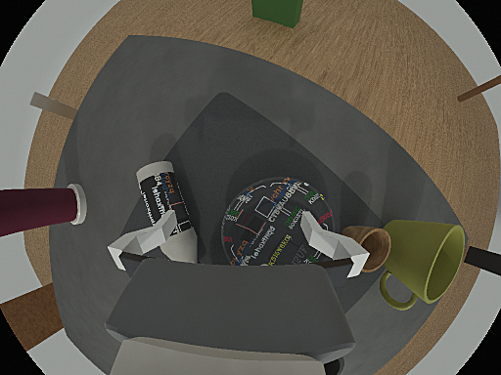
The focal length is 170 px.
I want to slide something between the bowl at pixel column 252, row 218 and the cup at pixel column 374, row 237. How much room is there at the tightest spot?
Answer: 20 millimetres
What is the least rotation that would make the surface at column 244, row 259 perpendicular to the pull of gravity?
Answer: 48 deg
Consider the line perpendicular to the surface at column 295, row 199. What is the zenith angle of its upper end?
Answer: 39 deg
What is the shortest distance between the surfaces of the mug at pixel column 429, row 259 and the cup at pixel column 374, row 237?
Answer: 24 millimetres
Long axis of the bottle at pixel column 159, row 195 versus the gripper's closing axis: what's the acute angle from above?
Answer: 69 deg
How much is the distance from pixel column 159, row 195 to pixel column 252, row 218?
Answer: 119 millimetres
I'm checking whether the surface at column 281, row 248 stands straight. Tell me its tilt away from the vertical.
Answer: 90 deg
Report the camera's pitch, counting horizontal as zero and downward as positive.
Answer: 86 deg
